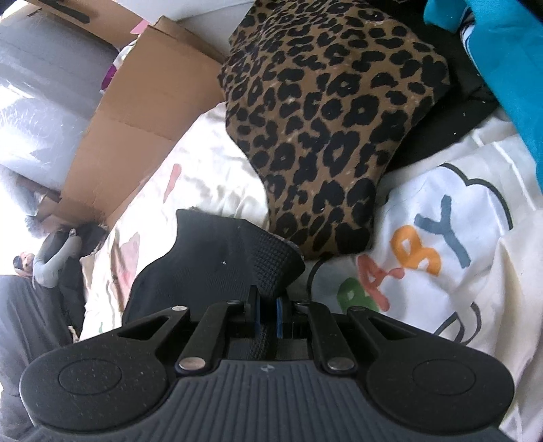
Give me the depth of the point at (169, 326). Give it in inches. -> 2.7 inches
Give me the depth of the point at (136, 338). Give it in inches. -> 2.5 inches
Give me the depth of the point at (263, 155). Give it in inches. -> 8.6 inches
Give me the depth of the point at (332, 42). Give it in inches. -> 6.4 inches
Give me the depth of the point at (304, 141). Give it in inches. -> 7.5 inches
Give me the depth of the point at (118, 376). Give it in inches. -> 1.7 inches
